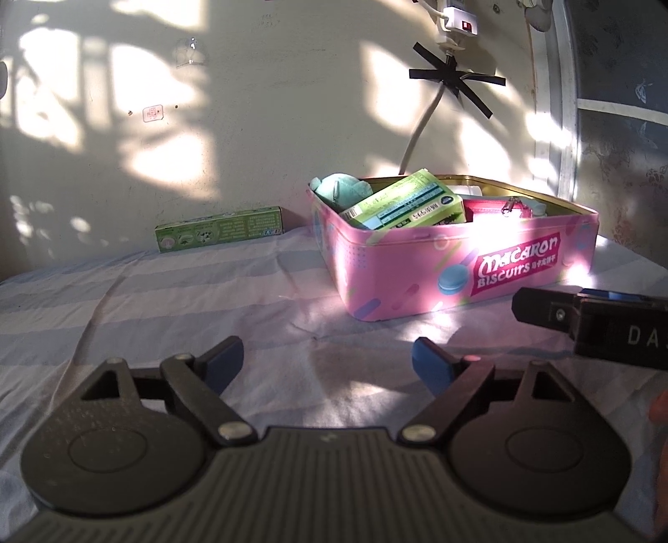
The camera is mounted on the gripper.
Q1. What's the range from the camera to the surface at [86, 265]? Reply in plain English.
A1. The surface at [86, 265] has a depth from the camera of 40.0 centimetres.

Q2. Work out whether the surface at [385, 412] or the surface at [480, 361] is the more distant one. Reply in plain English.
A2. Ranking the surface at [385, 412] and the surface at [480, 361] by depth, the farther comes out as the surface at [385, 412].

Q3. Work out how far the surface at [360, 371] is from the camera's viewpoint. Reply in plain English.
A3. From the look of it, the surface at [360, 371] is 18.5 centimetres from the camera.

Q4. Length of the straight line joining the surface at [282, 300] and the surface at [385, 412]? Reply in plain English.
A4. The surface at [282, 300] and the surface at [385, 412] sit about 14.5 centimetres from each other.

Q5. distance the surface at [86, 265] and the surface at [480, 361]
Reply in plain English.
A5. The actual distance between the surface at [86, 265] and the surface at [480, 361] is close to 54.1 centimetres.

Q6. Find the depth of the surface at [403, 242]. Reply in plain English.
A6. The surface at [403, 242] sits 20.9 centimetres from the camera.

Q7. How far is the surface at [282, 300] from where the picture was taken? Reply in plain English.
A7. Looking through the camera, the surface at [282, 300] is about 26.9 centimetres away.

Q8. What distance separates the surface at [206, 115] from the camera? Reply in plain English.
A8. Relative to the camera, the surface at [206, 115] sits at a depth of 39.9 centimetres.

